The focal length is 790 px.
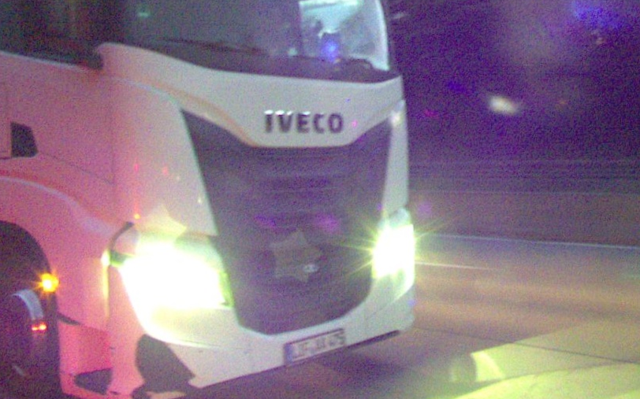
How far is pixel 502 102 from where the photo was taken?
44012mm

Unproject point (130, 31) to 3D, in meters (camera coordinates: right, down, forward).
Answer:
(-1.87, -1.62, 7.77)

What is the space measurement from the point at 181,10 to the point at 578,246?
26.5ft

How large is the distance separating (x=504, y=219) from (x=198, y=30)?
30.3 feet

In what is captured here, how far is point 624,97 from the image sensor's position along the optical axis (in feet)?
125

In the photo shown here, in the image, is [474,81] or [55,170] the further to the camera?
[474,81]

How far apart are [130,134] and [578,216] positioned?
974 centimetres

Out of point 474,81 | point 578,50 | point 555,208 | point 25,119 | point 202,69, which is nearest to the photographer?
point 25,119

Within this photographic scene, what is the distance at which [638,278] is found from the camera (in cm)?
917

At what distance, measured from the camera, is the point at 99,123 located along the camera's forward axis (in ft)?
19.7

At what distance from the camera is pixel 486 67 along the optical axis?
4864 cm

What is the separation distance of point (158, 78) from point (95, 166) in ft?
3.04

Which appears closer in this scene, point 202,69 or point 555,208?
point 202,69

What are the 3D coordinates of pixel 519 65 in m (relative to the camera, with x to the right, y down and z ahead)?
(10.92, -7.11, 42.13)

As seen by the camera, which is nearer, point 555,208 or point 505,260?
point 505,260

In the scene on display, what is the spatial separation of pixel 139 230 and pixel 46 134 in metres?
1.13

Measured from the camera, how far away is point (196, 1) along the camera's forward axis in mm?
7175

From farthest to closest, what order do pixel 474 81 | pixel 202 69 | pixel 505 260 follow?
1. pixel 474 81
2. pixel 505 260
3. pixel 202 69

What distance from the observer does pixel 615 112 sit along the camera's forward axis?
130ft

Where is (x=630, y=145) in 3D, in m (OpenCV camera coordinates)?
(15.59, -2.61, 38.61)

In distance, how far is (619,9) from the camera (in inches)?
1506

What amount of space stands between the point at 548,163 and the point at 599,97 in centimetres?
542

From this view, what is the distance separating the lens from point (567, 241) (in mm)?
13490
